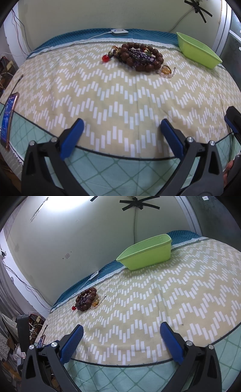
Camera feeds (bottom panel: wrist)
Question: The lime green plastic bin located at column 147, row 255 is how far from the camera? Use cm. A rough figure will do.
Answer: 21

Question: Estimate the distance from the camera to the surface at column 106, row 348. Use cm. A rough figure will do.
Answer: 13

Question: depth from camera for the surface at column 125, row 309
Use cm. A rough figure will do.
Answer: 17

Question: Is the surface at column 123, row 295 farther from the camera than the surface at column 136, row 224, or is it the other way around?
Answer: surface at column 136, row 224

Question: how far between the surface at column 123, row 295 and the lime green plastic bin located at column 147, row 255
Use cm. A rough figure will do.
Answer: 12

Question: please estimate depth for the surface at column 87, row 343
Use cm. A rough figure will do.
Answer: 16

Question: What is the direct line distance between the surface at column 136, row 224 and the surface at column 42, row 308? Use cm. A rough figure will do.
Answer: 102

